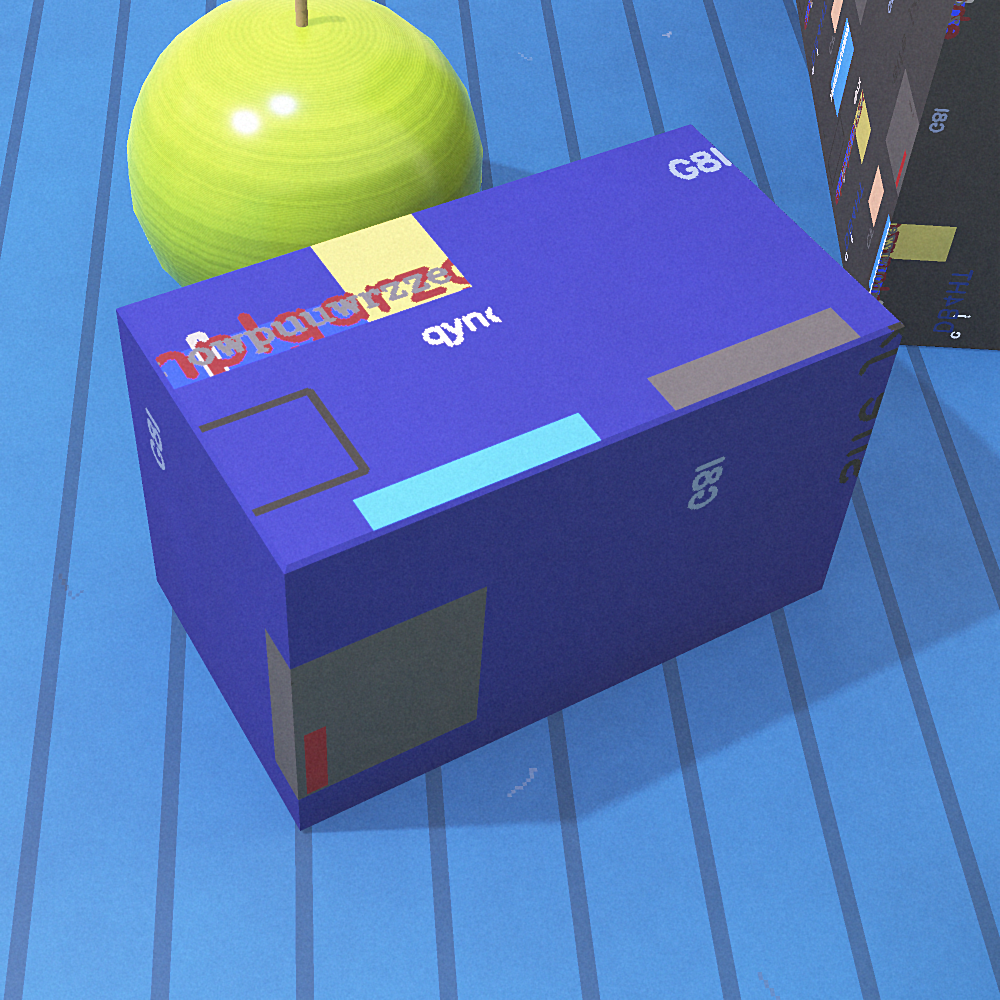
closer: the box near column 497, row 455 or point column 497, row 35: the box near column 497, row 455
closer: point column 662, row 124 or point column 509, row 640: point column 509, row 640
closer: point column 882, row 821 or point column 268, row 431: point column 268, row 431
